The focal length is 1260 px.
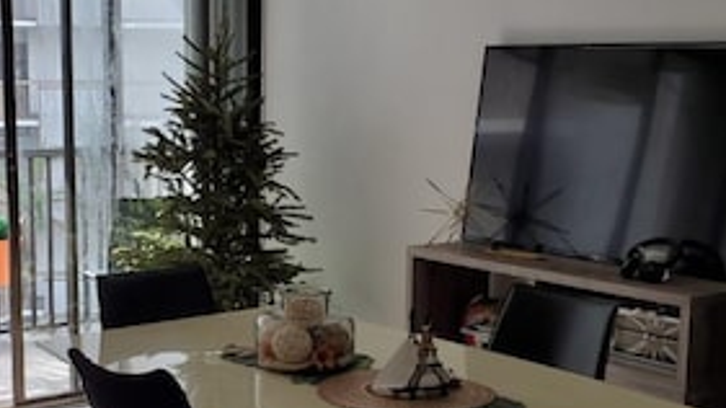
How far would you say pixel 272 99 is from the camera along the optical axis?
5.66 meters

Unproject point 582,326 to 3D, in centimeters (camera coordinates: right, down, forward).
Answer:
(54, 31, 322)

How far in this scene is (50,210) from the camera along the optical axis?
519 cm

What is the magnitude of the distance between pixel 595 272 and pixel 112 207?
224 centimetres

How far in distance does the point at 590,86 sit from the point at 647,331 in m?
0.88

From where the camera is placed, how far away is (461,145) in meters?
4.80

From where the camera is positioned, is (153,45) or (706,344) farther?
(153,45)

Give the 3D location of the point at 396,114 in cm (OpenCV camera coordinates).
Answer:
(13, -35, 507)

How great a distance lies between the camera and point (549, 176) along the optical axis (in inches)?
171

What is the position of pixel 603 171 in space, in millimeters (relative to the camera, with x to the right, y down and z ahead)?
(760, -101, 4173)

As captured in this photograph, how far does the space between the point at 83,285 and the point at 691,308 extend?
2.70 metres

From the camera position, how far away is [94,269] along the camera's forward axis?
17.4 feet

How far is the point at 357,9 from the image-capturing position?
521 cm

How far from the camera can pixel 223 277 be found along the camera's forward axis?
4.97 meters

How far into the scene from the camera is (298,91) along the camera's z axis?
5.53 m

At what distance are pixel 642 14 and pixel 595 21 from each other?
187mm

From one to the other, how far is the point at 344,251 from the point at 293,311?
250 centimetres

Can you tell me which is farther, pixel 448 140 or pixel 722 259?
pixel 448 140

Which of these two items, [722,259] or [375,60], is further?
[375,60]

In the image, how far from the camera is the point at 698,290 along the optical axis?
3654 mm

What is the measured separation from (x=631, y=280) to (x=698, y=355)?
34 cm
